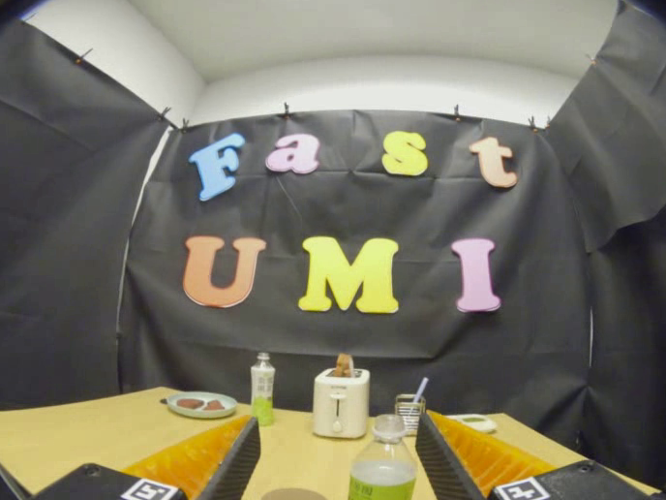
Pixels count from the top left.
**Question:** how much deeper in the frame is the spot at [428, 228] than the spot at [490, 400]
Answer in a sentence.
**Answer:** My estimate is 0.253 meters.

**Question:** Along the viewing direction, how far away is the spot at [356, 318]? Answer in a sentence.
**Answer:** The spot at [356, 318] sits about 0.949 meters away.

**Question:** Looking at this photo, is the spot at [396, 138] or the spot at [298, 412] farther from where the picture was taken? Answer in a sentence.
**Answer:** I think the spot at [396, 138].

**Question:** Find the depth of the spot at [346, 61]. Tell me briefly.
**Answer:** About 1.669 meters from the camera.

**Question:** Given 0.6 meters, is the spot at [164, 146] nearer the camera than that? Reply YES or NO.
**Answer:** NO

**Question:** Not the pixel distance, the real one: how far is the spot at [490, 400] from the spot at [164, 146]? Answer in a sentence.
**Answer:** It's about 1.889 meters.

